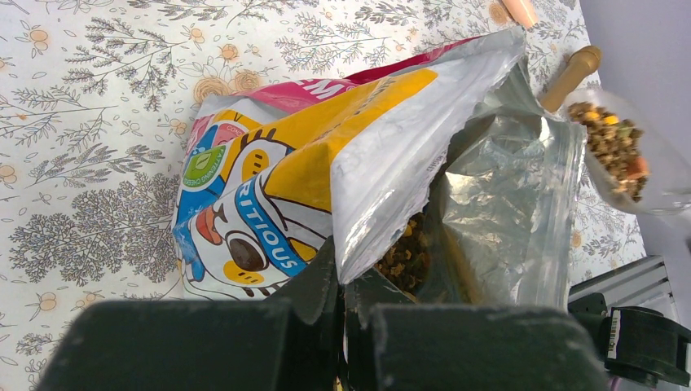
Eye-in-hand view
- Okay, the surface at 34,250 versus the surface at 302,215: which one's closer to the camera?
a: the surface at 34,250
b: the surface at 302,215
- b
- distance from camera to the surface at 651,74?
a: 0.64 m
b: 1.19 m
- a
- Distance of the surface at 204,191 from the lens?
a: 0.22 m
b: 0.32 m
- a
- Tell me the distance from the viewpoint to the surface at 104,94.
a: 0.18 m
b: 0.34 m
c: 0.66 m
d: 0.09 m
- b
